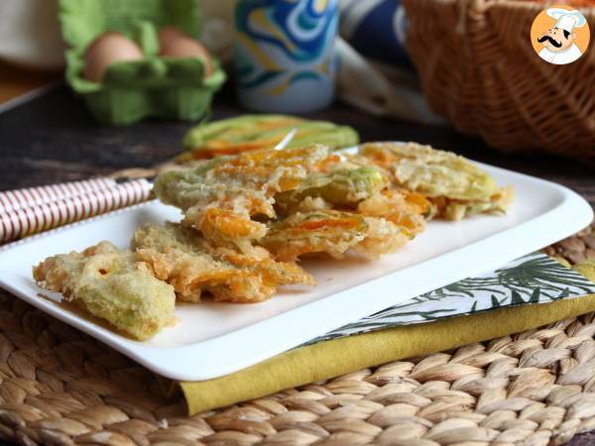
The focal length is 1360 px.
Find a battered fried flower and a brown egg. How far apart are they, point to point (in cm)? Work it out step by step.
Battered fried flower: at (211, 267), depth ≈ 68.3 cm
Brown egg: at (108, 54), depth ≈ 109.2 cm
Offset in the image plane ≈ 19.2 cm
Depth offset = 109.2 - 68.3 = 40.9 cm
Distance = sqrt(offset in the image plane^2 + depth offset^2) = sqrt(19.2^2 + 40.9^2) = 45.2 cm
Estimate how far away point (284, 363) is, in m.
0.642
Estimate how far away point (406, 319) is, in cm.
67.0
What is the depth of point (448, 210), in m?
0.781
